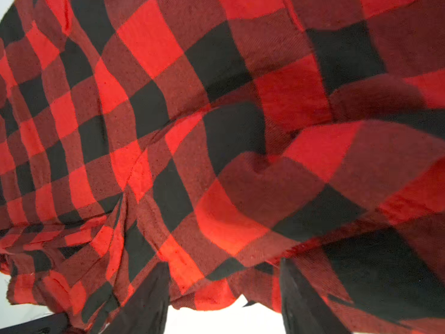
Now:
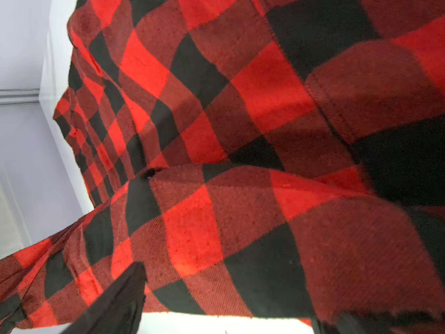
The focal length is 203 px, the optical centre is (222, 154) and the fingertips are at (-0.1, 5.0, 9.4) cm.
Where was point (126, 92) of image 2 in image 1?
[108, 62]
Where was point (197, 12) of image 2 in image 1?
[236, 6]
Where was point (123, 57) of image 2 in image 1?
[127, 20]
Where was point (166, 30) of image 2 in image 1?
[199, 11]
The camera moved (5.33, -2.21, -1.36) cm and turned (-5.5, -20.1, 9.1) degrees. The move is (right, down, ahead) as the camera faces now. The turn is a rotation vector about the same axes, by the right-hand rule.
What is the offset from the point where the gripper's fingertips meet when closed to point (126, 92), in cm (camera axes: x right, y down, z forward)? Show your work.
In image 1: (108, 62)
Lens distortion: small
Without the rotation = (108, 62) rotated by (5.5, 20.1, -9.1) degrees = (173, 64)
Parallax in x = 173 - 126 = 47 px
Pixels from centre = 173 - 222 = -49 px
Depth = (focal length * move right - pixels from centre * move ahead) / parallax = (203 * 5.33 - (-49) * (-1.36)) / 47 = (1081.99 - 66.64) / 47 = 1015.35 / 47 = 21.6 cm
Right of the camera ~ -10.2 cm
Down from the camera ~ -6.2 cm
From the fingertips = (right, down, depth) - fingertips = (-10.2, -6.2, 21.6) - (-0.1, 5.0, 9.4) = (-10.1, -11.2, 12.2) cm
Would the fingertips close on that exact spot? no
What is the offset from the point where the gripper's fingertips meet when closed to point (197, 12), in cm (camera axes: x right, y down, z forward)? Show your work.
In image 1: (236, 6)
Lens distortion: small
Without the rotation = (236, 6) rotated by (5.5, 20.1, -9.1) degrees = (286, -45)
Parallax in x = 286 - 197 = 89 px
Pixels from centre = 286 - 222 = 64 px
Depth = (focal length * move right - pixels from centre * move ahead) / parallax = (203 * 5.33 - 64 * (-1.36)) / 89 = (1081.99 - (-87.04)) / 89 = 1169.03 / 89 = 13.1 cm
Right of the camera ~ -1.6 cm
Down from the camera ~ -8.6 cm
From the fingertips = (right, down, depth) - fingertips = (-1.6, -8.6, 13.1) - (-0.1, 5.0, 9.4) = (-1.5, -13.6, 3.7) cm
Would the fingertips close on that exact spot? no
